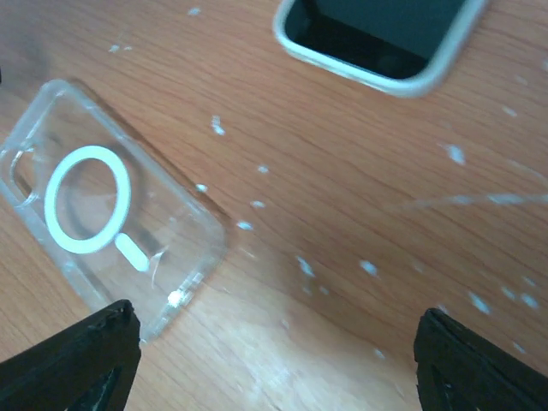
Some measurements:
Query: From the wrist camera's view, if the gripper slides right, is it moving toward or away from the phone? Answer in JSON.
Result: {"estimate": "toward"}
Query: Swiping the phone away from the gripper: left or right, from the camera's view? Answer in JSON.
Result: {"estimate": "right"}
Query: Would tapping the case near (124, 233) from the right move it closer to the middle of the image? Answer in JSON.
Result: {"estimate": "no"}
Query: Suppose the image is cut in two down the middle and only the left piece is saved. Is the case near (124, 233) in the saved piece? Answer in JSON.
Result: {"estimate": "yes"}
